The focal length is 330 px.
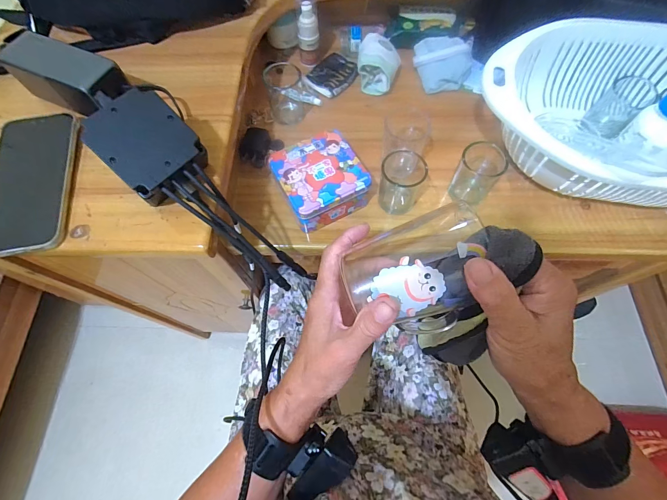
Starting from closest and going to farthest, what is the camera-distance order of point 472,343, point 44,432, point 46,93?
point 472,343, point 46,93, point 44,432

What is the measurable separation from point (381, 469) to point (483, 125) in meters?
0.464

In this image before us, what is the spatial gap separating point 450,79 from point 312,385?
482 millimetres

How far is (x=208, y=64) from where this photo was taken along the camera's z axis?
1.362 feet

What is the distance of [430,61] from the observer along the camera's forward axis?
0.509 metres

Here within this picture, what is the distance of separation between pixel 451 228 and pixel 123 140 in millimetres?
291

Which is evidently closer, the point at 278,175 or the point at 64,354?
the point at 278,175

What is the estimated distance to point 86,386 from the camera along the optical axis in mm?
1003

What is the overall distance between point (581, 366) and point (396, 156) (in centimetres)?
110.5

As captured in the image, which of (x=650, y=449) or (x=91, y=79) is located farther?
(x=650, y=449)

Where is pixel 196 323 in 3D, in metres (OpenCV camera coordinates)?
(-0.434, 0.234, 1.039)

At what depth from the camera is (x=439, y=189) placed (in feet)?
1.467

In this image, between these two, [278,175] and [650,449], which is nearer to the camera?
[278,175]

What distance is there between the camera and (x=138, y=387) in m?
1.037

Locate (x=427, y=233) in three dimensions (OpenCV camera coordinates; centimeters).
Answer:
(7.9, -1.4, 27.5)

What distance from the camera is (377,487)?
31.2cm

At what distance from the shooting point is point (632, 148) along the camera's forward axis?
0.382 metres

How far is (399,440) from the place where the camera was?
0.413 metres

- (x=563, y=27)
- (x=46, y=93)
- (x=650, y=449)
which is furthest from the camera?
(x=650, y=449)

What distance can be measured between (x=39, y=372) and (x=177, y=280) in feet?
2.614

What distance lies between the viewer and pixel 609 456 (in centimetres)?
23.2

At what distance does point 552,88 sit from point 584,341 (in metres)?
0.978

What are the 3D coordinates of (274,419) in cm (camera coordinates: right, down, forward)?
(-4.8, 13.8, 26.7)
